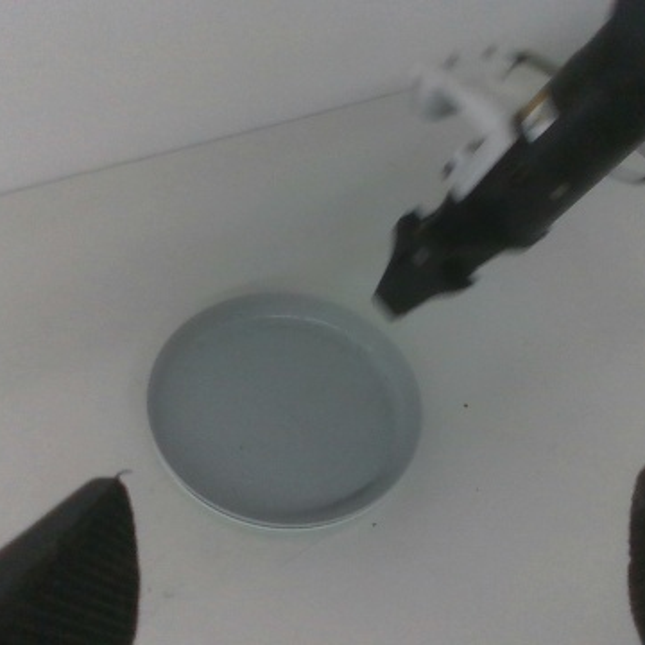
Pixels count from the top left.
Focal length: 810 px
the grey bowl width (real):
0.190 m.
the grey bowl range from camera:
0.597 m.
